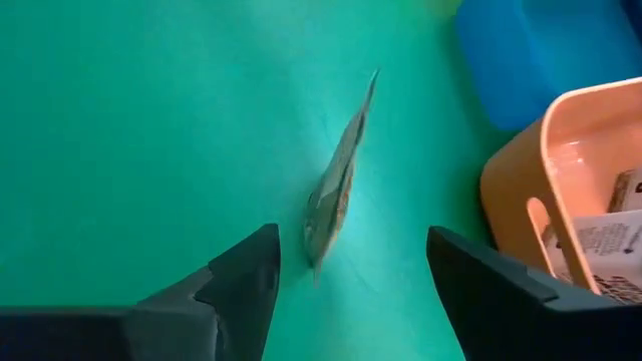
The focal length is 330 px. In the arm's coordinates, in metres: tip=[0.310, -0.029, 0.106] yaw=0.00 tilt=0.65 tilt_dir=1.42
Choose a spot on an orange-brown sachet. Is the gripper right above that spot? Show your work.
Orange-brown sachet: pixel (336, 190)
Where the gripper would land: (323, 257)
Gap right in the picture ≈ -0.004 m
Gap up in the picture ≈ 0.022 m
Picture right, in the arm's axes = (cos(yaw), sin(yaw)) = (cos(0.00), sin(0.00)) = (1.000, 0.000)
Picture up, in the arm's axes = (-sin(yaw), cos(yaw)) = (0.000, 1.000)
Move = gap right × picture right + gap up × picture up = -0.004 × (1.000, 0.000) + 0.022 × (0.000, 1.000) = (-0.004, 0.022) m
Goal = tip + move = (0.310, -0.029) + (-0.004, 0.022) = (0.306, -0.007) m
Length of the move = √((-0.004)² + 0.022²) = 0.022 m
Lined up (within 0.02 m)? 0.022 ≥ 0.02, so no
